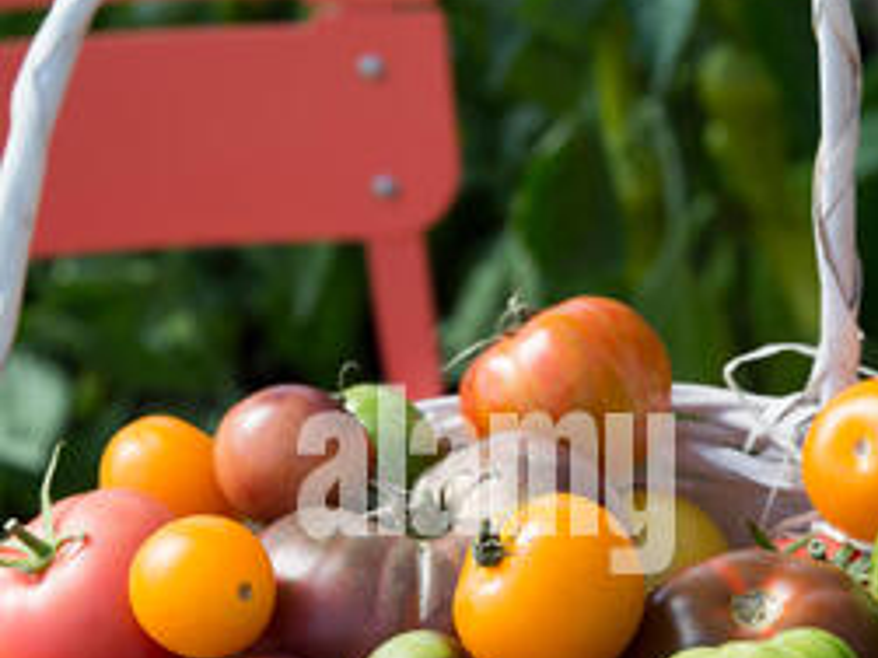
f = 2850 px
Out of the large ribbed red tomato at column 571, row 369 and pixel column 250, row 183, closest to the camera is the large ribbed red tomato at column 571, row 369.
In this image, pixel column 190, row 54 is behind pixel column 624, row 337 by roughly twenty-three centimetres.
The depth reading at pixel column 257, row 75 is one hundred five centimetres.
